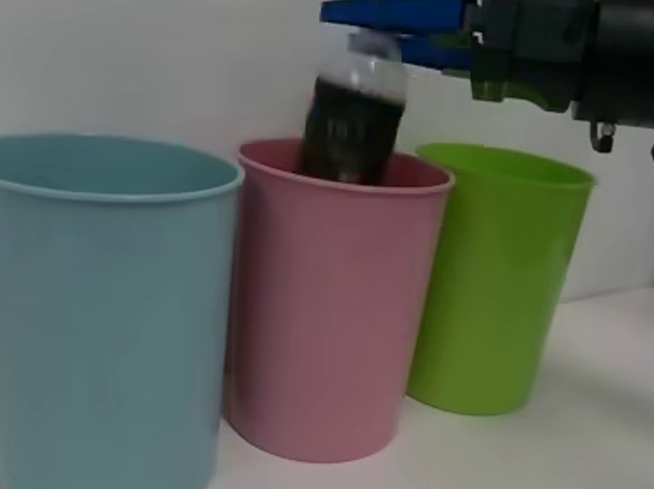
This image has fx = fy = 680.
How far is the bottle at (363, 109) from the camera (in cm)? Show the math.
Actual span ≈ 6.2 cm
Edge pixels: (312, 97), (400, 118)
Apparent span = sqrt((400 - 312)^2 + (118 - 97)^2) = 90 px
Depth = focal length * actual span / apparent span = 680 * 6.2 / 90 = 46.8 cm
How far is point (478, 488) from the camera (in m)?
0.497
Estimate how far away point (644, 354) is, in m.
0.768
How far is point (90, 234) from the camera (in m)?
0.337
